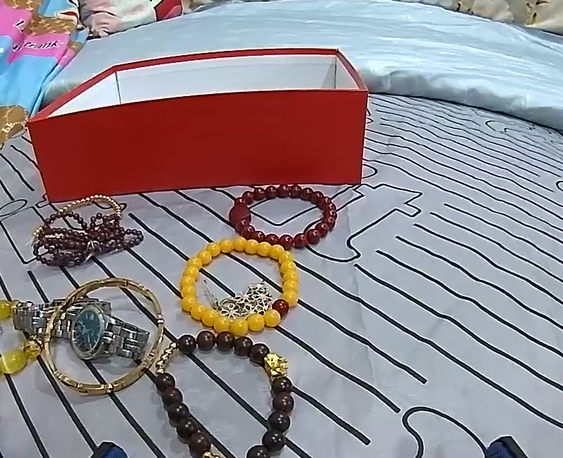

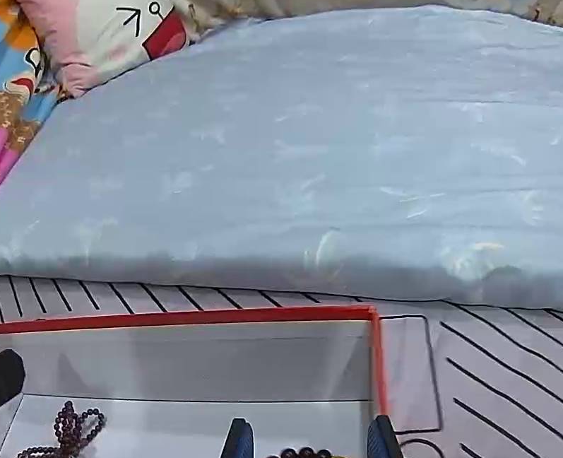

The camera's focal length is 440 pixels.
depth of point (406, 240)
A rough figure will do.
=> 25 cm
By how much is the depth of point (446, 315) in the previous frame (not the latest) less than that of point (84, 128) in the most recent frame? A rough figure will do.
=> 36 cm
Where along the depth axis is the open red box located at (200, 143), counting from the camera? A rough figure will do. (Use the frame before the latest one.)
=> 27 cm
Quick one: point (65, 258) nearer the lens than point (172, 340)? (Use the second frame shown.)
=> Nope
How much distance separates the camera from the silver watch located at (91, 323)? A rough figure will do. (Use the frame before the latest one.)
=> 17 cm
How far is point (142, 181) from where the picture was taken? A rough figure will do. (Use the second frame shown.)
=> 37 cm
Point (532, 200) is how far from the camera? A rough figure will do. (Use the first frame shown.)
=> 28 cm
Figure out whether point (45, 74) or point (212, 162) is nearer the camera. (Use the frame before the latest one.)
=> Point (212, 162)
